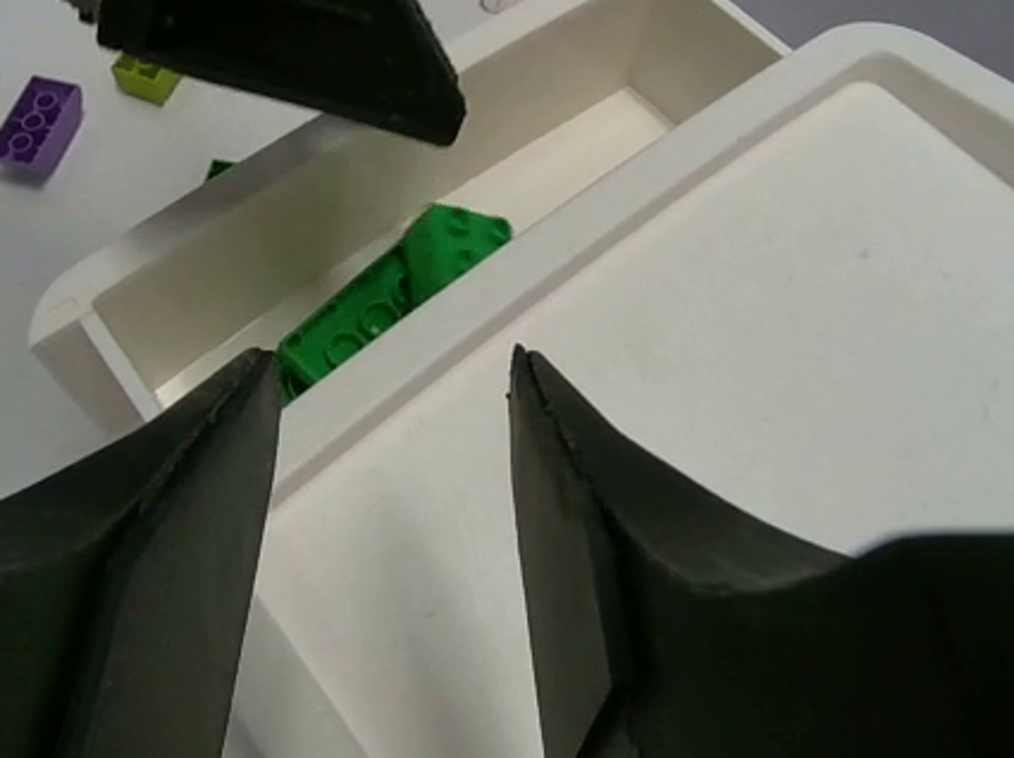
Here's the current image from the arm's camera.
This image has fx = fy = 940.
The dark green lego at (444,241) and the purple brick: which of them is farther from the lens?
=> The purple brick is the farther one.
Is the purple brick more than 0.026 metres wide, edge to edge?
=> yes
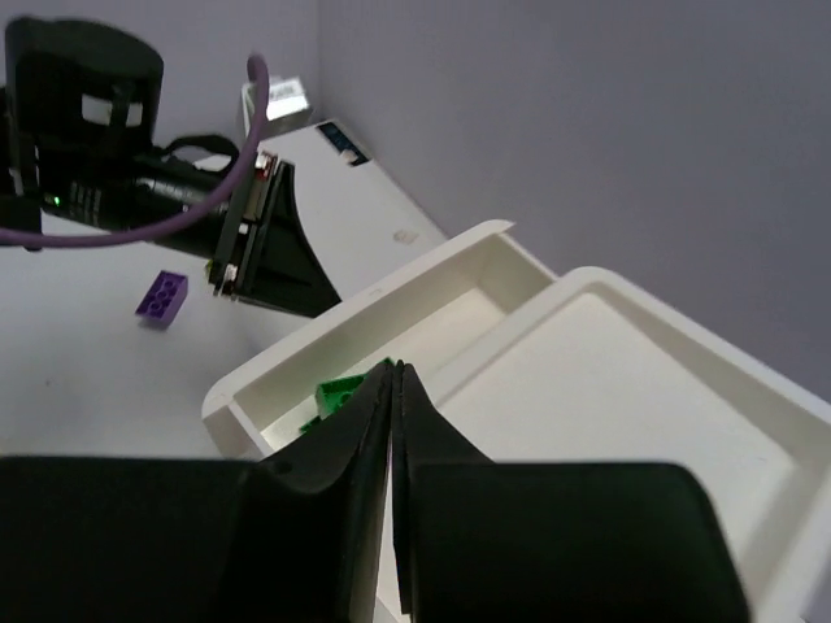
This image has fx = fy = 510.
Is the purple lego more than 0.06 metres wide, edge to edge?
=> no
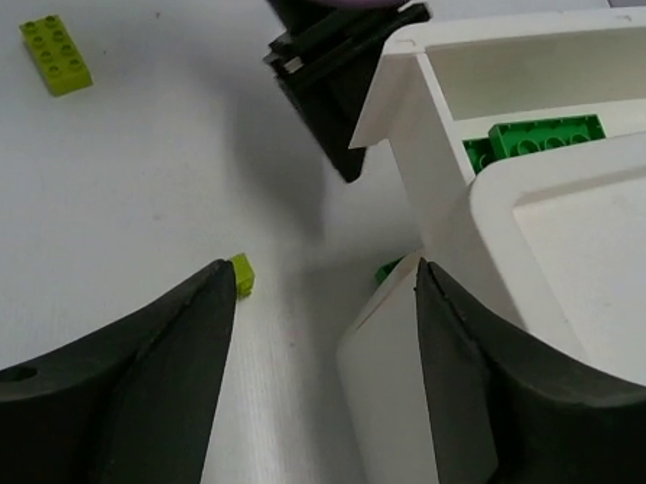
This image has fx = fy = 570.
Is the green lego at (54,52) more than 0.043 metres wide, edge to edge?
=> no
